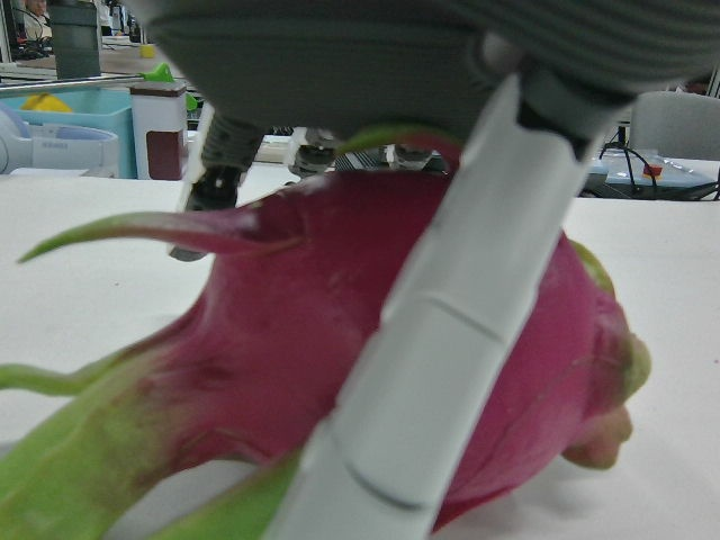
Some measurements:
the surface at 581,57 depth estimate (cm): 6.4
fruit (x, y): 339,360
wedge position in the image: No wedge in this image.
